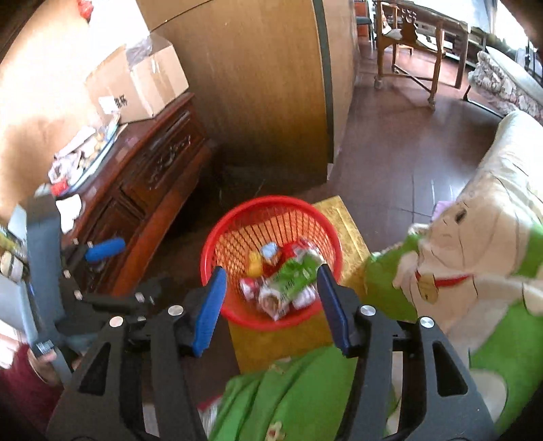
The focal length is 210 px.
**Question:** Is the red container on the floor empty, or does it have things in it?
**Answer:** It has things in it

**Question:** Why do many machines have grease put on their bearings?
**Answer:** Grease reduces friction and wear between the moving parts.

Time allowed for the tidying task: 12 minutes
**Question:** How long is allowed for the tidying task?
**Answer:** 12 minutes

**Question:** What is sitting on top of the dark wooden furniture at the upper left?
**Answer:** It is a brown cardboard box, with some papers and other items beside it.

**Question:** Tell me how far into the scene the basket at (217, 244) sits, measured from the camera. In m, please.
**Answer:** 0.344 meters.

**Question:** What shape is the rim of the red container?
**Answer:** Round

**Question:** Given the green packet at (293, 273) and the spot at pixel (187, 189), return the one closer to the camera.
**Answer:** The green packet at (293, 273).

